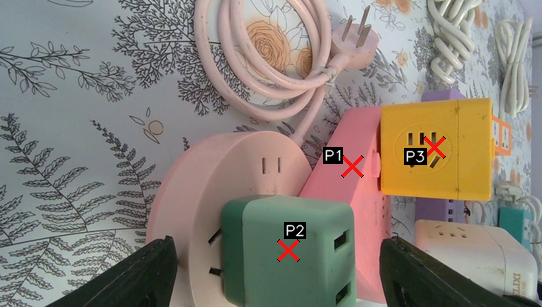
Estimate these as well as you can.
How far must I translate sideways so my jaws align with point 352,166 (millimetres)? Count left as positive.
-43
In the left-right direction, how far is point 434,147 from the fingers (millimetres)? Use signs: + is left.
-95
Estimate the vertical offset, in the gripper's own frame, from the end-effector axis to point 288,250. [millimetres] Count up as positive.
6
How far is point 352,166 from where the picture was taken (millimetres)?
158
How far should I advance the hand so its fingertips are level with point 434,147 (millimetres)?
80
